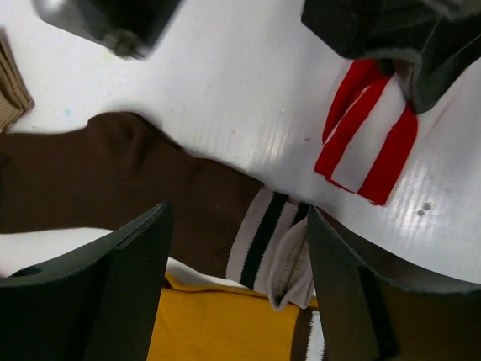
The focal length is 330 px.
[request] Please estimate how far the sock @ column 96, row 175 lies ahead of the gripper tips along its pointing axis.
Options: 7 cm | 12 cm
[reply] 7 cm
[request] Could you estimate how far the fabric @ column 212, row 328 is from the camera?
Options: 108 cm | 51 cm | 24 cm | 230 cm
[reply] 24 cm
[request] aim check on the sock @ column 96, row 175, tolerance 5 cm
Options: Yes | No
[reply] No
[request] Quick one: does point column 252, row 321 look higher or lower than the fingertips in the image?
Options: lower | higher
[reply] lower
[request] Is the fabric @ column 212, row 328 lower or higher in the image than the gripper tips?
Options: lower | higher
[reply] lower
